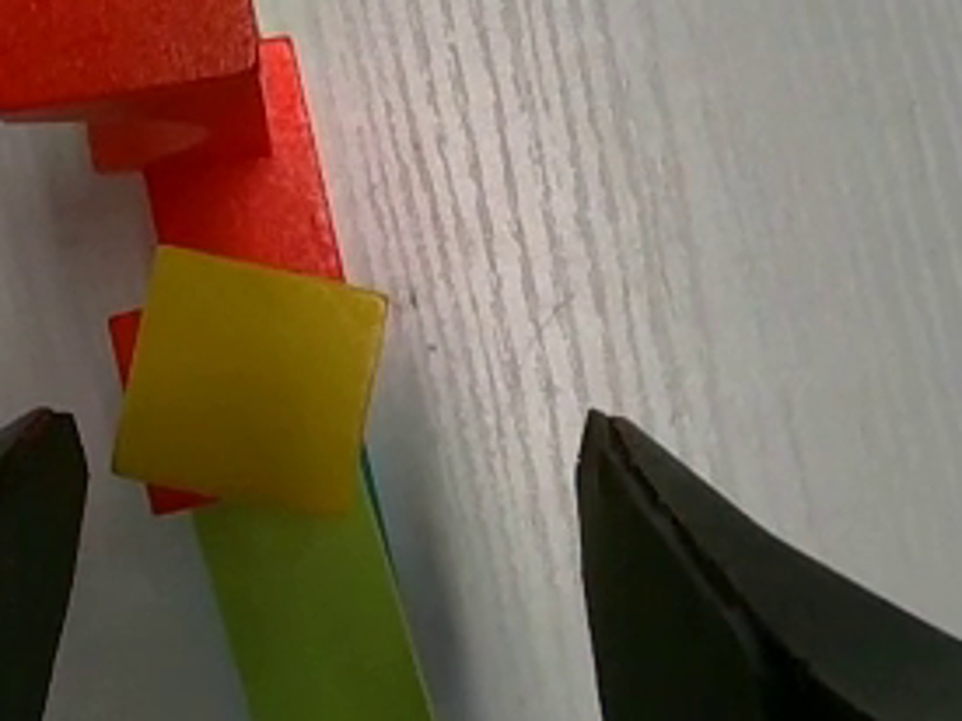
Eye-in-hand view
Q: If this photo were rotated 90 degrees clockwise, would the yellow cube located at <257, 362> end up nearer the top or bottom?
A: top
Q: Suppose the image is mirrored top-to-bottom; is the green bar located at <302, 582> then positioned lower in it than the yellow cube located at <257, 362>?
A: no
